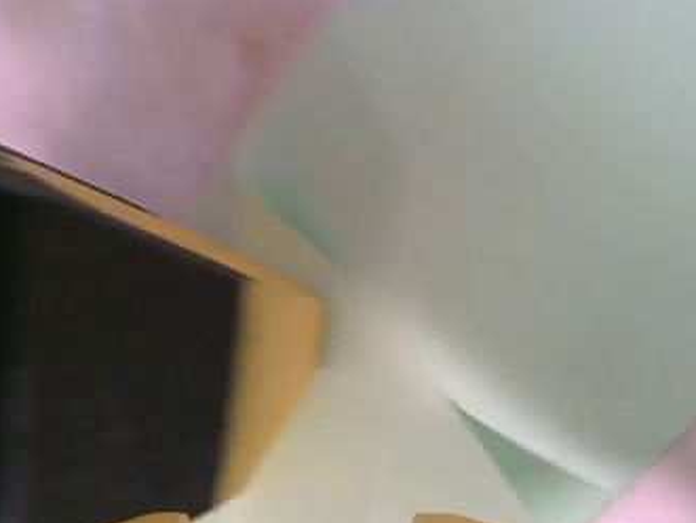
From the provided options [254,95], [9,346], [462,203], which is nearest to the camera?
[9,346]

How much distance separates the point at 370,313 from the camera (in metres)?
0.152

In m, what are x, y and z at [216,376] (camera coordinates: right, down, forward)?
(-0.019, 0.016, 0.119)

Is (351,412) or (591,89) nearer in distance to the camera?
(591,89)

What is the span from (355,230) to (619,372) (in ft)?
0.169

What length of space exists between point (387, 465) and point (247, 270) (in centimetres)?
4.8

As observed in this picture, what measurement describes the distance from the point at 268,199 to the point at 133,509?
0.226 ft

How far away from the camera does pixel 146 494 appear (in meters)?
0.114

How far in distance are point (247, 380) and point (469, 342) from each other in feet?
0.133

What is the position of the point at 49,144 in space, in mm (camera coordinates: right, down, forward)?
(-71, -28, 192)

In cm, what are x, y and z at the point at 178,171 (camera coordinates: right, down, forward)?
(-3.6, -1.9, 17.4)

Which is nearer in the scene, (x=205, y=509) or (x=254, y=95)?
(x=205, y=509)

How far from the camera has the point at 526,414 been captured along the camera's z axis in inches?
5.46

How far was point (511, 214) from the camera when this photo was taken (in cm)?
14.0

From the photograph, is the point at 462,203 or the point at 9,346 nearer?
the point at 9,346

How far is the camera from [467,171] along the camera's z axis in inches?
5.65

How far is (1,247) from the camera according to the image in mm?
95

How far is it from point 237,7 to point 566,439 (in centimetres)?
10.3

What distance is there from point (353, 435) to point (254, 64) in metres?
0.075

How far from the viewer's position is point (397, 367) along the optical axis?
0.491ft

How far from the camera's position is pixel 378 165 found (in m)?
0.152

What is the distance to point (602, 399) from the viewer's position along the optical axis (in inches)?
5.24

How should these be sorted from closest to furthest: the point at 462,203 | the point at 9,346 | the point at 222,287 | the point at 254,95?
1. the point at 9,346
2. the point at 222,287
3. the point at 462,203
4. the point at 254,95
